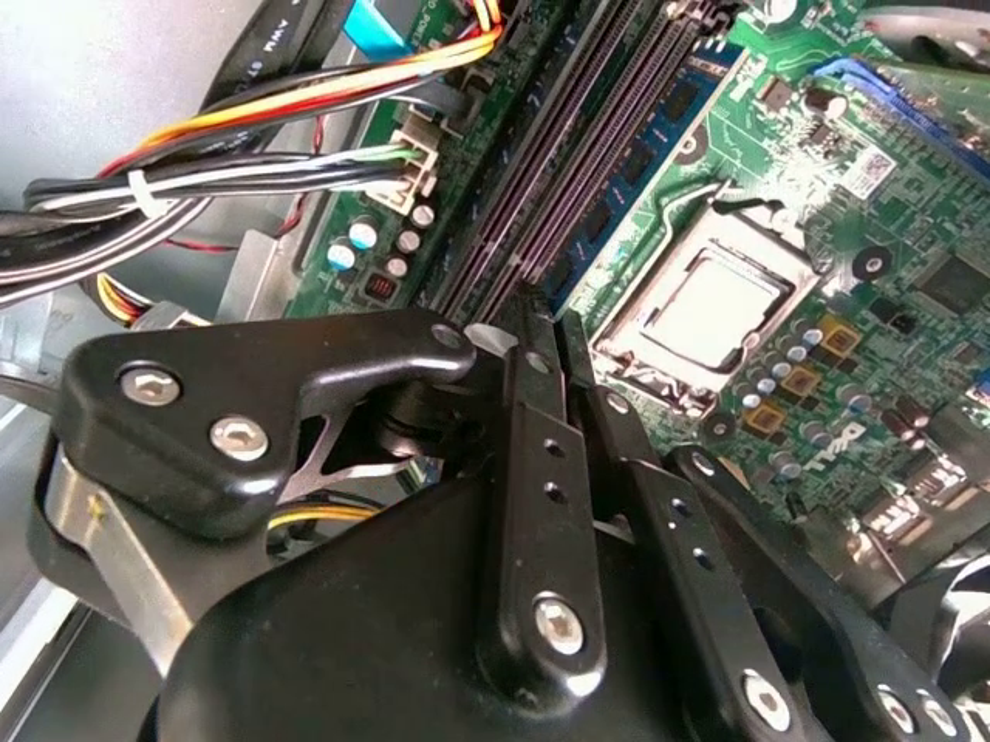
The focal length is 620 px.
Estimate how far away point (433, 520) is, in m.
0.082
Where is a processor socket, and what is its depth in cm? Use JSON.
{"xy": [720, 292], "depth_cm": 19.1}
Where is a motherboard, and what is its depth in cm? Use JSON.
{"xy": [747, 189], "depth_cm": 17.8}
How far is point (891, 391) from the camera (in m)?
0.218
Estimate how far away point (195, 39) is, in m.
0.171
